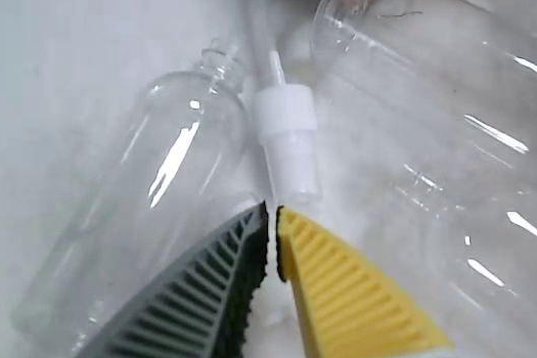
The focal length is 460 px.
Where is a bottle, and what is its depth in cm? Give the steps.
Position in the image: (183, 140)
Edge pixels: (60, 352), (234, 54)
Apparent size = √((234 − 60)² + (352 − 54)²) = 345 px
Actual size ≈ 14.3 cm
Depth = focal length × actual size ÷ apparent size = 460 × 14.3 ÷ 345 = 19.1 cm
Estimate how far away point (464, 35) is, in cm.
19.4
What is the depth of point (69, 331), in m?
0.179
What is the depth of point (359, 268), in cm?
10.8
